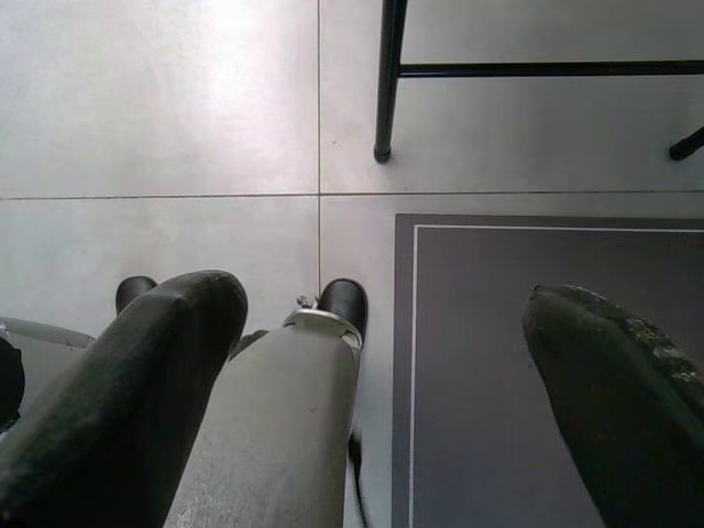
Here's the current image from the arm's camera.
Along the camera's viewing axis, the point at (207, 160) is 64.4 centimeters out.
Along the camera's viewing axis, the point at (387, 278) is 63.2 centimeters out.
Along the camera's viewing axis, the point at (15, 336) is 34.6 centimeters out.
